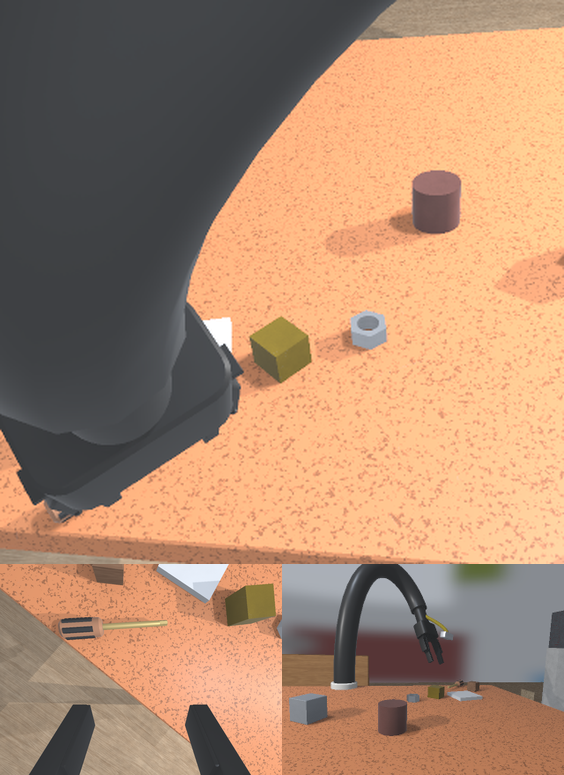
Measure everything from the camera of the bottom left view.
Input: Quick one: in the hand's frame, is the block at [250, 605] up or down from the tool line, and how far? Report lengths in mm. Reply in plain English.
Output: 54mm up in the wrist view.
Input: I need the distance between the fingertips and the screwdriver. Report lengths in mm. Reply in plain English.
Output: 110mm, roughly.
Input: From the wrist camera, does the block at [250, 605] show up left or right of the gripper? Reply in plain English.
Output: Should be right.
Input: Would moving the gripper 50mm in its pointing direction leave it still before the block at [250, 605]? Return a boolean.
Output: True
